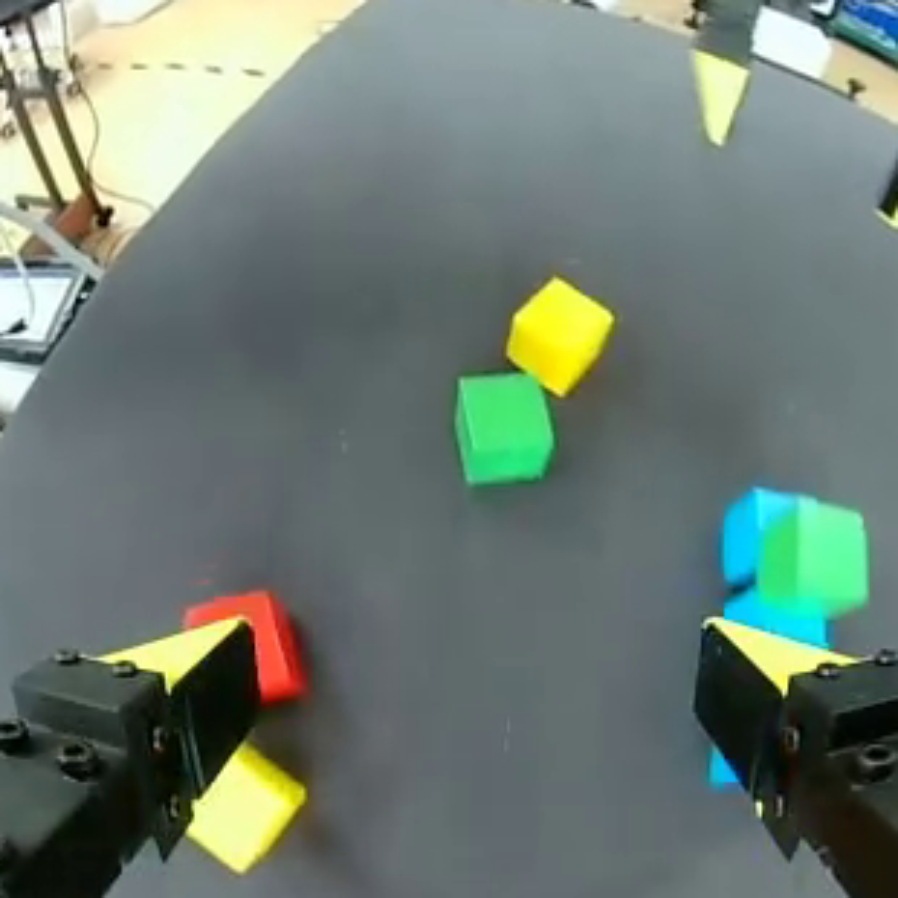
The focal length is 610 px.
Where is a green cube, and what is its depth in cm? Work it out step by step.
Position in the image: (502, 421)
Edge pixels: (498, 374), (508, 478)
Apparent span = √((508 − 498)² + (478 − 374)²) = 104 px
Physical span ≈ 3.9 cm
Distance = focal length × physical span / apparent span = 610 × 3.9 / 104 = 22.9 cm
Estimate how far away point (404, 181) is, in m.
0.32
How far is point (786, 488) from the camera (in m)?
0.25
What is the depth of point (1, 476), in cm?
20.7
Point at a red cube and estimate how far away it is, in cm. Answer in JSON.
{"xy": [279, 653], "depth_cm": 16.6}
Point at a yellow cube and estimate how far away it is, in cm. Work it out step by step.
Position in the image: (560, 325)
Edge pixels: (522, 305), (592, 361)
Apparent span = √((592 − 522)² + (361 − 305)²) = 90 px
Physical span ≈ 3.6 cm
Distance = focal length × physical span / apparent span = 610 × 3.6 / 90 = 24.4 cm
